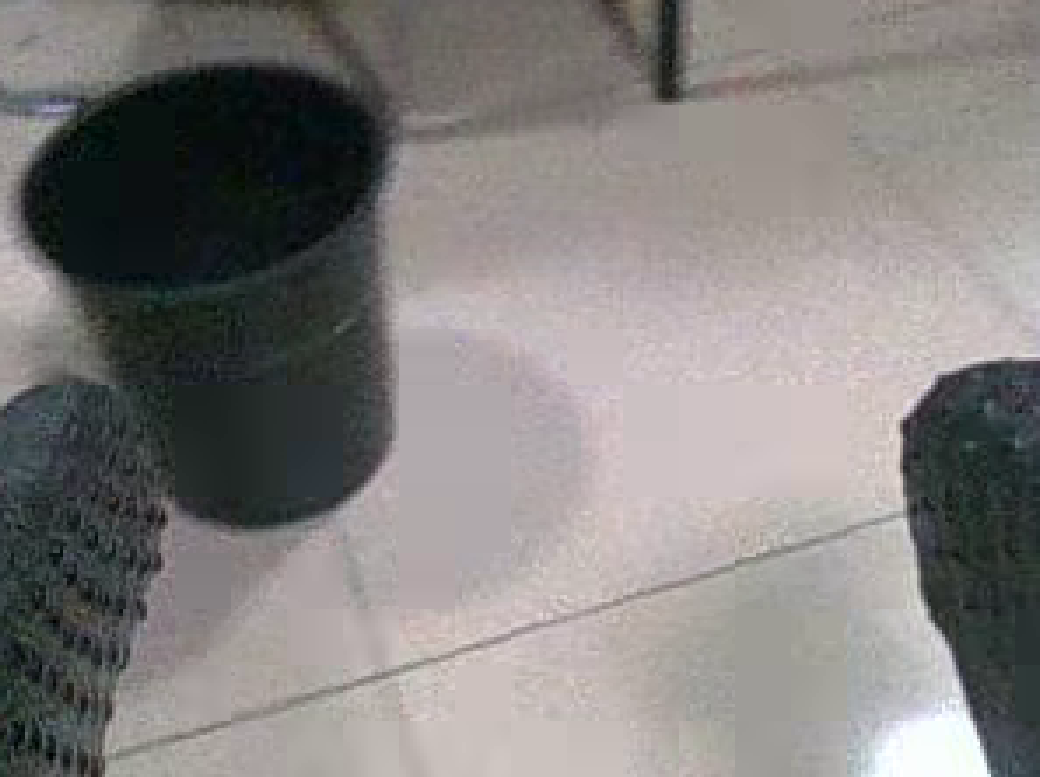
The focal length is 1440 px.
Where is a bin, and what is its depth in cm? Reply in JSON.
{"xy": [215, 288], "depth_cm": 85.0}
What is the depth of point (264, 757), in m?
0.908
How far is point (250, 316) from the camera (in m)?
0.869
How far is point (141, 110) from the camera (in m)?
1.003
